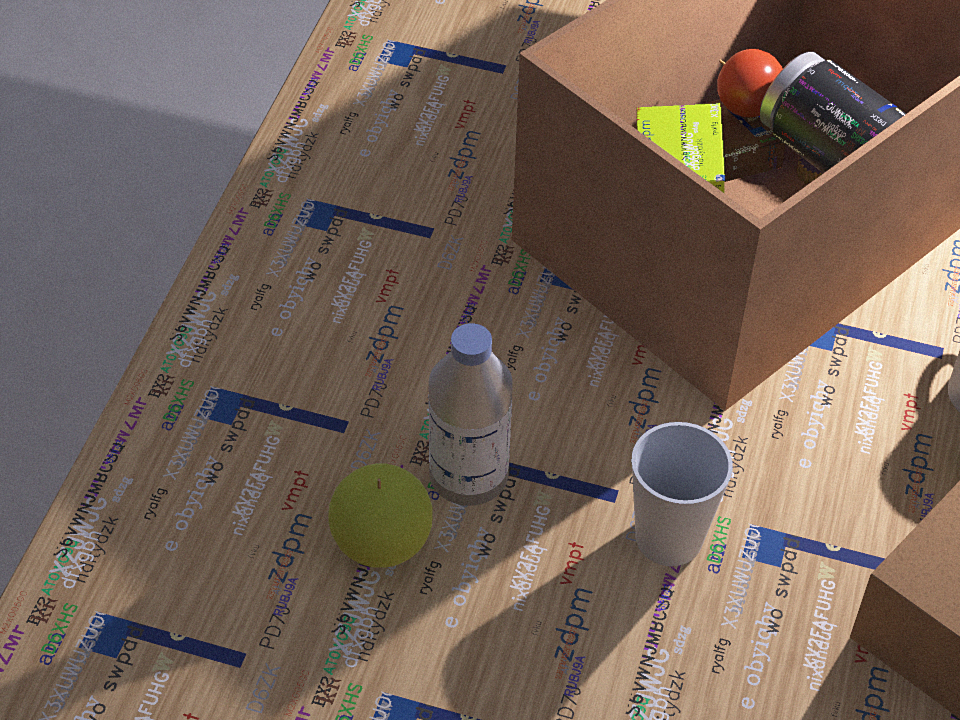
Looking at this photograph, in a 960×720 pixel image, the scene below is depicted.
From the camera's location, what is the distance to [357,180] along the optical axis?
1697 millimetres

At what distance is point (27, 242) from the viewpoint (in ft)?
8.61

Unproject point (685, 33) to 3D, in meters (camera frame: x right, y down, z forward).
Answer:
(0.182, -0.289, 1.634)

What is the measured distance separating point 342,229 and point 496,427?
1.103 feet

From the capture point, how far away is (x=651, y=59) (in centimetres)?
162.0

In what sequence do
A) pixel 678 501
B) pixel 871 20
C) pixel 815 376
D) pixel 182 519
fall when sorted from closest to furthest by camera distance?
1. pixel 678 501
2. pixel 182 519
3. pixel 815 376
4. pixel 871 20

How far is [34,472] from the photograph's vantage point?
7.779 feet

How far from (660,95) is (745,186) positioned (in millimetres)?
117

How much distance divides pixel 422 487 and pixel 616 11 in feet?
1.43

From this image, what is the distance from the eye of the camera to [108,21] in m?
2.93

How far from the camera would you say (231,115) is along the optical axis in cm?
279.7

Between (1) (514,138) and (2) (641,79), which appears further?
(1) (514,138)

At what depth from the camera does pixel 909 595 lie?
1.32 meters

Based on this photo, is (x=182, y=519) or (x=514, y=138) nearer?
(x=182, y=519)

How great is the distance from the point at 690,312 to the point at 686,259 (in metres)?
0.06

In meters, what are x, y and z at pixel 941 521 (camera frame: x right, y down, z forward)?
(0.340, 0.119, 1.358)

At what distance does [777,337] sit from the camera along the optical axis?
4.976 feet

